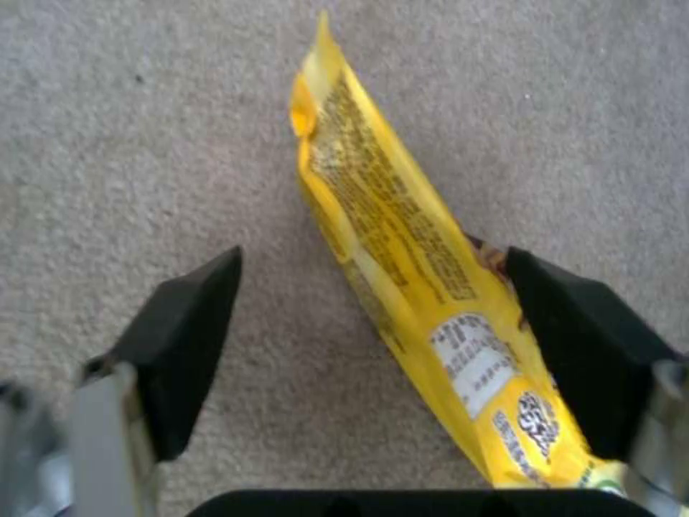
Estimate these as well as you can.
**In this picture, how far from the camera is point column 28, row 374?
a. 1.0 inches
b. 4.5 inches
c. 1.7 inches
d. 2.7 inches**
b. 4.5 inches

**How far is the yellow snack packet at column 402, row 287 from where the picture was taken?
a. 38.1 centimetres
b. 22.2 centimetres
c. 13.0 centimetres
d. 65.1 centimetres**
c. 13.0 centimetres

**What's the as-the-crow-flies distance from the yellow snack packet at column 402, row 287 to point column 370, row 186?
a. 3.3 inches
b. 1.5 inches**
b. 1.5 inches

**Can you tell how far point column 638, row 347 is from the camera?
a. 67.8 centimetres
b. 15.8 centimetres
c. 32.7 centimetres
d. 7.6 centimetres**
d. 7.6 centimetres

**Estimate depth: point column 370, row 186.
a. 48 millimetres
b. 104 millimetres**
b. 104 millimetres

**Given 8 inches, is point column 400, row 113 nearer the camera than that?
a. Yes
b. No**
a. Yes

